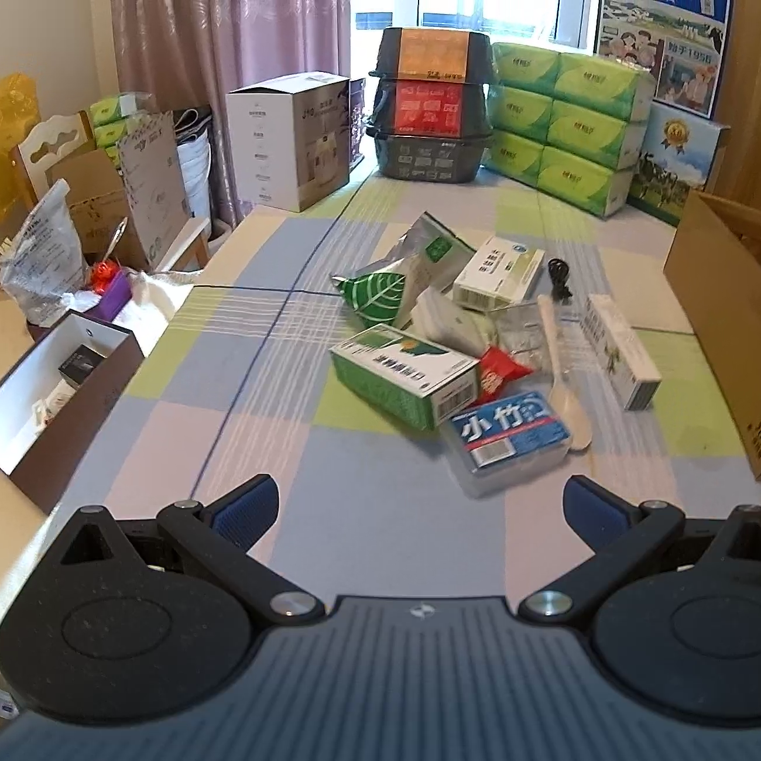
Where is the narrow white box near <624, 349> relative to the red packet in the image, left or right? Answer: right
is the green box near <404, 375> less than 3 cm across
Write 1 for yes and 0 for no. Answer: 0
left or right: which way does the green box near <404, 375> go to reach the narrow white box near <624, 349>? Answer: right
